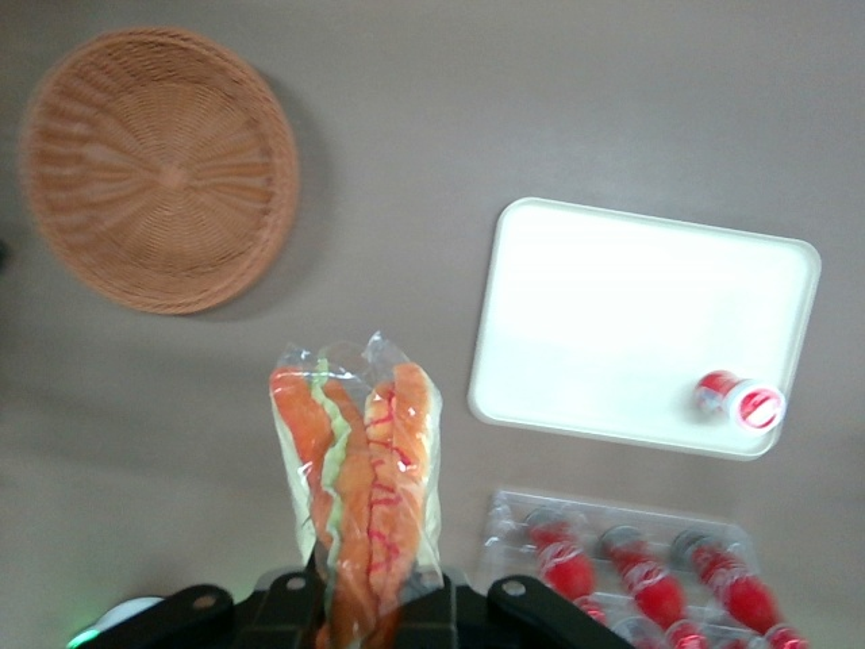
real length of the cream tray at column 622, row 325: 15.4 inches
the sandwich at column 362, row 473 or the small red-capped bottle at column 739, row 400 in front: The sandwich
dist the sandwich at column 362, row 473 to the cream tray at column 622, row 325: 21.6 inches
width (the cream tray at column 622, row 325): 10.7 inches
